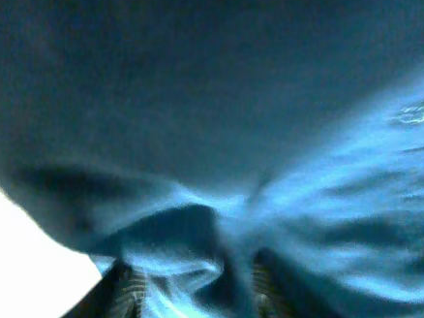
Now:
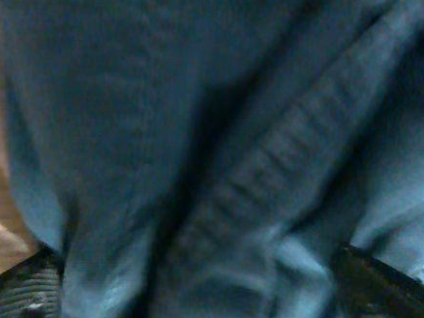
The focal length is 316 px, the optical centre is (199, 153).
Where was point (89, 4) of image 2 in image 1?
out of view
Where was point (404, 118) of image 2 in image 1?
out of view
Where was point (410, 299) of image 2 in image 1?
on the gripper
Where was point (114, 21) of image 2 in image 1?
out of view
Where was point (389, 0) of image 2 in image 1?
out of view
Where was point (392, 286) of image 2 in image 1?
on the gripper
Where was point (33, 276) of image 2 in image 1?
on the gripper
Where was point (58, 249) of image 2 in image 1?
on the gripper
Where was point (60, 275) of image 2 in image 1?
on the gripper
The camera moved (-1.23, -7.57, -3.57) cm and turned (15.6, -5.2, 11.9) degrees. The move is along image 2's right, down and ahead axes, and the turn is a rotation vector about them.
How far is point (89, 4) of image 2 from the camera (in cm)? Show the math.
Same point in image 1: out of view, so can't triangulate
Depth: about 7.1 cm
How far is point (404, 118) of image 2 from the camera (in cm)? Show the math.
Same point in image 1: out of view, so can't triangulate
Depth: about 9.6 cm
